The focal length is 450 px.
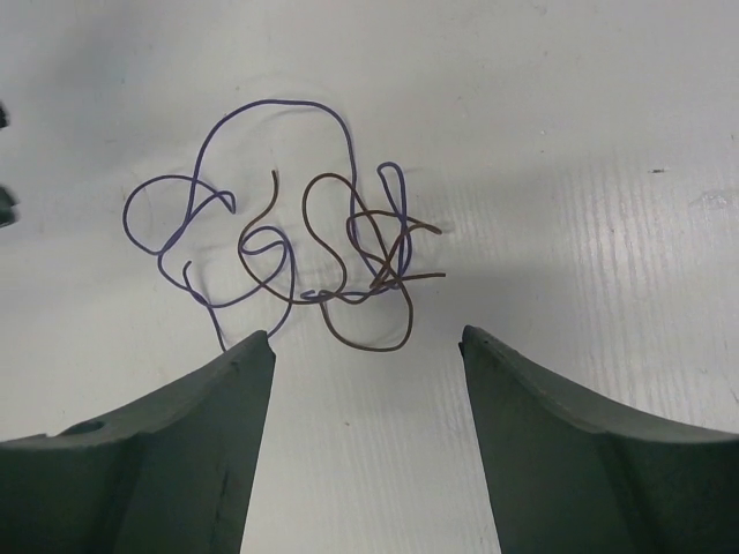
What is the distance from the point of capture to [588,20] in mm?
201

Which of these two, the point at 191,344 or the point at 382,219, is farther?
the point at 191,344

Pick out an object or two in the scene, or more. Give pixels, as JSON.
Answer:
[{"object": "shorter strand", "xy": [370, 345]}, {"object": "longer strand", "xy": [277, 104]}]

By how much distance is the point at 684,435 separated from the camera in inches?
2.43

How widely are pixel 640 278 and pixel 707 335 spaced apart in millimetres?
36

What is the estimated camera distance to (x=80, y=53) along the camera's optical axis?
288 mm

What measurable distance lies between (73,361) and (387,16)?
0.963 feet

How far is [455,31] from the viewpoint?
8.56 inches

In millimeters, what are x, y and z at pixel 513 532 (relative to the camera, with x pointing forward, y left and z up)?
(100, -32, -57)

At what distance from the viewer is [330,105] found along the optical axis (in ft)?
0.778

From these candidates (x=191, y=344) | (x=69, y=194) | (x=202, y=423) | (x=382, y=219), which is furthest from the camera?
(x=69, y=194)

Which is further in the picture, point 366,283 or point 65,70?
point 65,70

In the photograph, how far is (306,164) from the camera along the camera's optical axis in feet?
0.795

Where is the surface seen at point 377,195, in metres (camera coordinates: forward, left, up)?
(0.231, -0.004, 0.043)

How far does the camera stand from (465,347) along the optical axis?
5.72 inches

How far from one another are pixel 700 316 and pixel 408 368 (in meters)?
0.132

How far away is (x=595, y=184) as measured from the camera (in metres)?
0.200

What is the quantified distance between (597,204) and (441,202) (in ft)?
0.229
